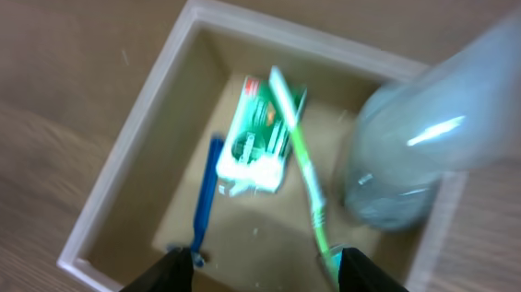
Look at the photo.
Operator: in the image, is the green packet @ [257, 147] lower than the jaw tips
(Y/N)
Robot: N
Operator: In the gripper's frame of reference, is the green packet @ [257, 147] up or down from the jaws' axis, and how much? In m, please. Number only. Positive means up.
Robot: -0.027
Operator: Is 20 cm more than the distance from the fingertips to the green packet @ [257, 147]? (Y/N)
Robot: Y
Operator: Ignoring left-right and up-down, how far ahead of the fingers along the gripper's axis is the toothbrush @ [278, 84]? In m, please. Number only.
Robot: 0.179
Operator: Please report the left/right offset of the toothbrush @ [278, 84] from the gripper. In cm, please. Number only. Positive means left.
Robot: -1.4
